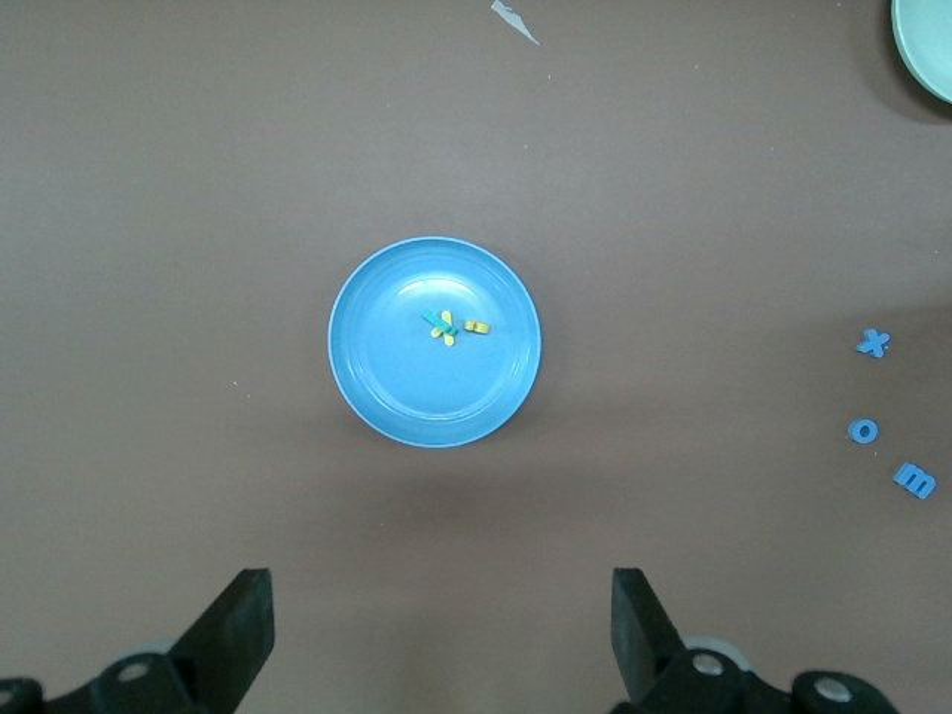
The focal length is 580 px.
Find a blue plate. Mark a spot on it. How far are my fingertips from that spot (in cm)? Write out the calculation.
Where the fingertips would meet: pixel (444, 581), depth ≈ 16.4 cm
Blue plate: pixel (435, 394), depth ≈ 55.9 cm
Ahead = object depth − fingertip depth = 55.9 − 16.4 = 39.5 cm
Right of the fingertips ≈ -3.4 cm
Down from the fingertips ≈ -3.2 cm
Total distance = √(ahead² + right² + down²) = √(39.5² + (-3.4)² + (-3.2)²) = 39.8 cm
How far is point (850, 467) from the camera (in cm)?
58.0
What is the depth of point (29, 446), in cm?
57.4
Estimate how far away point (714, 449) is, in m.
0.577
